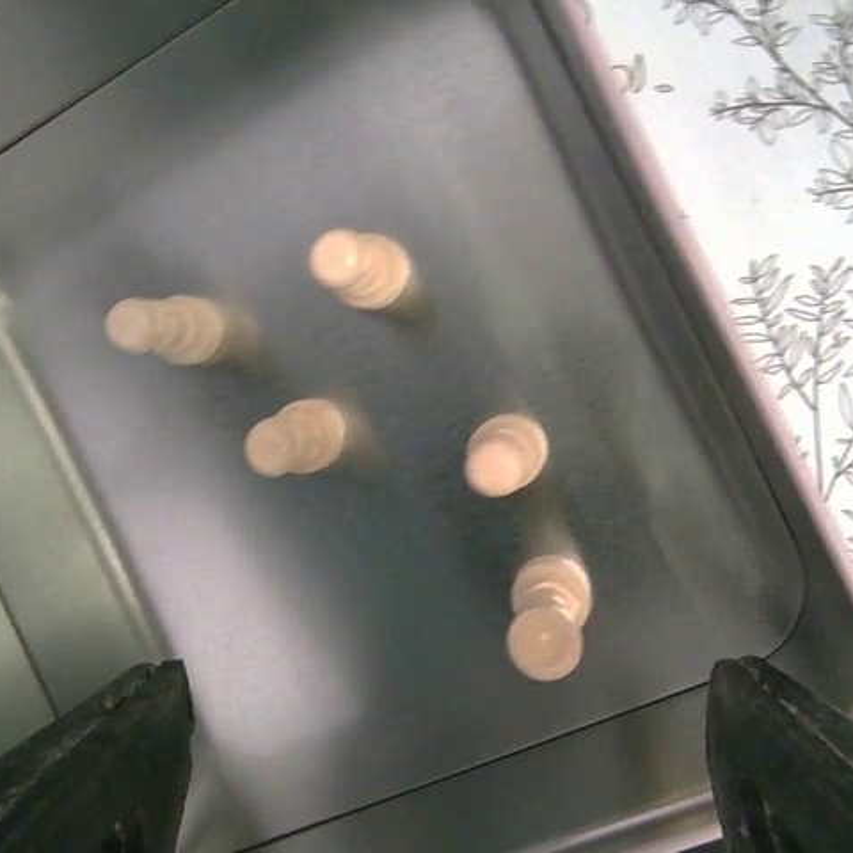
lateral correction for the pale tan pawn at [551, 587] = right
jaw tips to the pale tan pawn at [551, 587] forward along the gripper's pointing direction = 62 millimetres
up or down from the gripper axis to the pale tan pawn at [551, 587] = down
